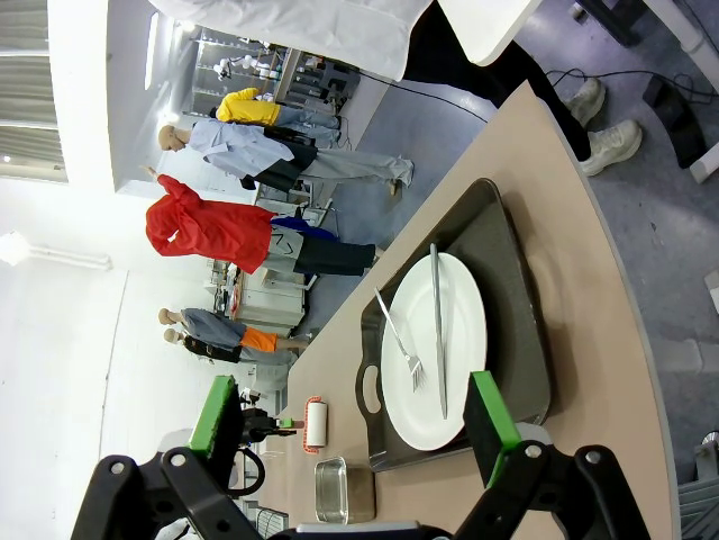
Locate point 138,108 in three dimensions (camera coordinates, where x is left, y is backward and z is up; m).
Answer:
(2.666, -4.102, 2.045)

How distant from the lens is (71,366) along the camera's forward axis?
4376mm

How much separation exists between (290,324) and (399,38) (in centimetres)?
364.3

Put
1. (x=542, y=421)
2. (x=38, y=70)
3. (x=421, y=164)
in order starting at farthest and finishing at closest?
(x=38, y=70) → (x=421, y=164) → (x=542, y=421)

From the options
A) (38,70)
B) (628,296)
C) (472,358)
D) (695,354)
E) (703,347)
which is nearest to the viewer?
(628,296)

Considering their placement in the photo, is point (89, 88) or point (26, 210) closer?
point (89, 88)

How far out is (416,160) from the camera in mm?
2409

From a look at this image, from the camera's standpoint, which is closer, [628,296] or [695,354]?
[628,296]

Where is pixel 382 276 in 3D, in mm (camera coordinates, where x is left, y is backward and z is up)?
(-41, -760, 5)

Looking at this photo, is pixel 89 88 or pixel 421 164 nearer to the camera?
pixel 421 164

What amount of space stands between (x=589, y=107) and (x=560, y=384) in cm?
127.2

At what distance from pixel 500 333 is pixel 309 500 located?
0.779 metres

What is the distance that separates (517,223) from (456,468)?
0.991 feet

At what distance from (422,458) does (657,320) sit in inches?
36.00

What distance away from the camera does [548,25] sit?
57.04 inches

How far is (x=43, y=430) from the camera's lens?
3.871 m

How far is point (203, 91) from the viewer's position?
18.183 feet

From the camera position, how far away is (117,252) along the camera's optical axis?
5014 mm

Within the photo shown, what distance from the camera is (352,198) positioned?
344.2 centimetres

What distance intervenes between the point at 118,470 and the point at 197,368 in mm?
5739

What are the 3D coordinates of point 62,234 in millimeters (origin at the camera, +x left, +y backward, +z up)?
(4109, -4543, 611)

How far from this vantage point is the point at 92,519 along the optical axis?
0.218 ft

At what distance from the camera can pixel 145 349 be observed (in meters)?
4.994
